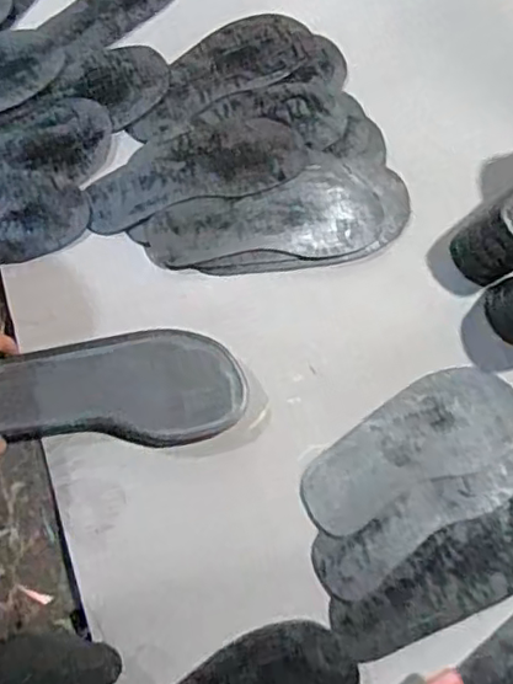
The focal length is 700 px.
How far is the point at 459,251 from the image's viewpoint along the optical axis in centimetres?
72.4

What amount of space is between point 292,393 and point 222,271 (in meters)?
0.137

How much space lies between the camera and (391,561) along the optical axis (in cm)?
69.7

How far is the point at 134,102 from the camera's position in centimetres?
74.4

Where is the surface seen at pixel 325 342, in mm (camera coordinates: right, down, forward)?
(68, -5, 730)

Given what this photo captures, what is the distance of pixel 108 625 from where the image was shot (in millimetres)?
637

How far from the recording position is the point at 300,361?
0.719m

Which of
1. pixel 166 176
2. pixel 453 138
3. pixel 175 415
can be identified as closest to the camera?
pixel 175 415

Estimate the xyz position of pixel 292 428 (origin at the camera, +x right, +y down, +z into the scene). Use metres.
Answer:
(0.031, 0.074, 0.700)

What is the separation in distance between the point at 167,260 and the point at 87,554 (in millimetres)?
271

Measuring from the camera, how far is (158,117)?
2.448 feet

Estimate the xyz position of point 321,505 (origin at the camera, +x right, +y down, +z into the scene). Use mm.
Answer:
(56, 138, 690)

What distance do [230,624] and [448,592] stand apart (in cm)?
19.9

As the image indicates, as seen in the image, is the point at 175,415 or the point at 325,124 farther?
the point at 325,124

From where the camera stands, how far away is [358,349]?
736 millimetres

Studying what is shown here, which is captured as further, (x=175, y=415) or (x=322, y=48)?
(x=322, y=48)

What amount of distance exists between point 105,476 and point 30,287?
0.640 feet

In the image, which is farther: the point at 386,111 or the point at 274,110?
the point at 386,111

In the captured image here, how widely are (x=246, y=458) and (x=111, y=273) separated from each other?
0.219m

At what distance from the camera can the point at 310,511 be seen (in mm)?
686

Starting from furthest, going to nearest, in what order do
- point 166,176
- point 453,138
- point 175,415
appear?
point 453,138, point 166,176, point 175,415

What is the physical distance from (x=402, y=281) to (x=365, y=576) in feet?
0.925

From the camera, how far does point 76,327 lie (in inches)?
26.93
